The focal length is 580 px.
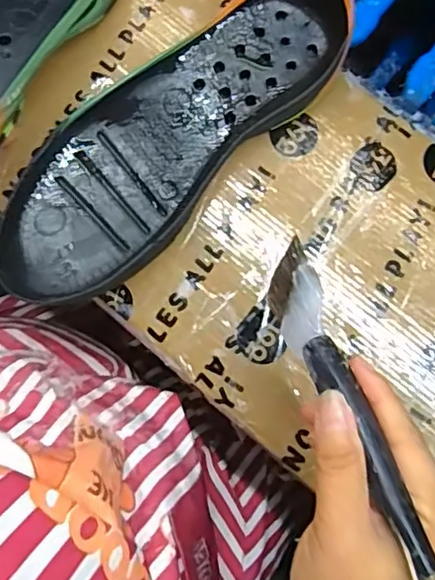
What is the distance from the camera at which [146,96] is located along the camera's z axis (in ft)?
1.224

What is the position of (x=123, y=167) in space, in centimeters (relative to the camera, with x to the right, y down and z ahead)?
(-6.3, -8.2, 37.7)

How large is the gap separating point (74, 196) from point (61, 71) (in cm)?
9.8

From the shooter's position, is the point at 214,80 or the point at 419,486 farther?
the point at 214,80

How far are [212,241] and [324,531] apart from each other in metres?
0.197

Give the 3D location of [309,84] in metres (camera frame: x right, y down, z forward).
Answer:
(0.060, -0.134, 0.357)

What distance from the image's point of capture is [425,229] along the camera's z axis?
0.383m

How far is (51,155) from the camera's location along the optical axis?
1.198 ft

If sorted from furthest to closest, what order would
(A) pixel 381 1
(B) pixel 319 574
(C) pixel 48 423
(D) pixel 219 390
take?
(A) pixel 381 1
(D) pixel 219 390
(C) pixel 48 423
(B) pixel 319 574

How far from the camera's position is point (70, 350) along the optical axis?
44.6cm

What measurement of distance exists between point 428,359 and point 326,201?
0.399 ft

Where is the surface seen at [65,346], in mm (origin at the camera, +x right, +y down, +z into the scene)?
(-113, 40, 446)

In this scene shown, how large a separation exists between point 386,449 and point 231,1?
0.932 ft

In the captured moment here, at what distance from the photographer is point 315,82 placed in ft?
1.163

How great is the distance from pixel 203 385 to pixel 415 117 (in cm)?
23.9

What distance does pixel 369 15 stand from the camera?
1.437 ft

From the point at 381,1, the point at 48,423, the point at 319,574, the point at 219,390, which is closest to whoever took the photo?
the point at 319,574

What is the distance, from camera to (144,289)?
0.383 metres

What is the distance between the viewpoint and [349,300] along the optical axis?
14.91 inches

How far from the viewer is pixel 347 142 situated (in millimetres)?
389

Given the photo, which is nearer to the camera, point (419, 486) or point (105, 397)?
point (419, 486)

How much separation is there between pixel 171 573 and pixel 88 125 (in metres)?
0.267

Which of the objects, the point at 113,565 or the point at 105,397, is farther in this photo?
the point at 105,397
